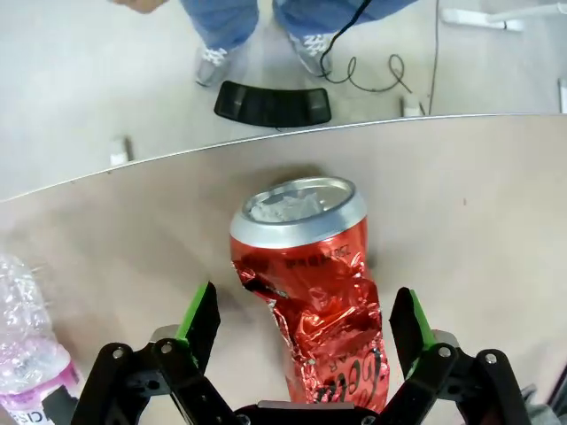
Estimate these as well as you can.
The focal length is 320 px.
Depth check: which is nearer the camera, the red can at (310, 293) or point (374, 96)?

the red can at (310, 293)

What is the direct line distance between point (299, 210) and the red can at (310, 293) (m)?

about 0.031 m

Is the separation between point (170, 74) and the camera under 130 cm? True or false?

true

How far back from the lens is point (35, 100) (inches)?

about 28.9 in

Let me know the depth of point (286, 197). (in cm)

about 12.3 cm

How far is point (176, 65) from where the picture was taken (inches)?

about 30.9 in

